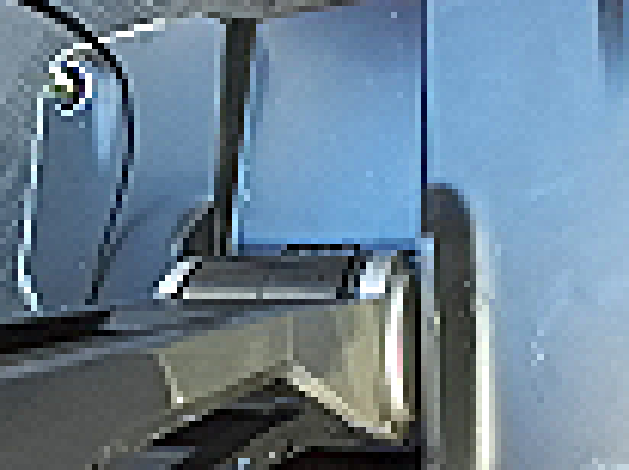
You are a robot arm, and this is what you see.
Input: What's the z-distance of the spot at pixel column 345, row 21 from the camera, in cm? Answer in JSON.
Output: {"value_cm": 51.3}
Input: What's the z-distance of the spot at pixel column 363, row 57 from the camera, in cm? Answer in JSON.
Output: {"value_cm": 49.6}
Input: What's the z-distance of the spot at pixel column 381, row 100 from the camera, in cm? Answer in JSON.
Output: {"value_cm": 47.8}
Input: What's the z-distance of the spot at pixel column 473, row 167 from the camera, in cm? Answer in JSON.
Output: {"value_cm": 40.1}
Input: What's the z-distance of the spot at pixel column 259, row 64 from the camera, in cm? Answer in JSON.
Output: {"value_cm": 53.7}
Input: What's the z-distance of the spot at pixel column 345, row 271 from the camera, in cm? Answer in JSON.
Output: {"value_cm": 35.4}
